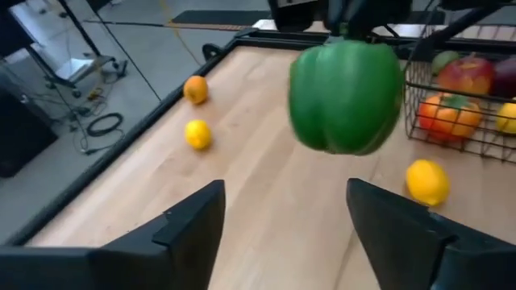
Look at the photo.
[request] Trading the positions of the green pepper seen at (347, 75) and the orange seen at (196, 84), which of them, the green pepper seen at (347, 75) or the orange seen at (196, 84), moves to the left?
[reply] the green pepper
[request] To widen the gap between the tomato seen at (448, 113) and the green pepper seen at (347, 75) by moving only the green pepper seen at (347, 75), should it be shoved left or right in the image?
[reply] left
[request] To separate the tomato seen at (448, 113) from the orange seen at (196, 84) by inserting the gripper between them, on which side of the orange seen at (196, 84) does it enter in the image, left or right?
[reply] right
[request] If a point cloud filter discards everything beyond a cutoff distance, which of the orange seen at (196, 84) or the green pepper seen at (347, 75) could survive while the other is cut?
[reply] the green pepper
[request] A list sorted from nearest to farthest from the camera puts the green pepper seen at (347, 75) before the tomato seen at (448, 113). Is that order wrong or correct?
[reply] correct
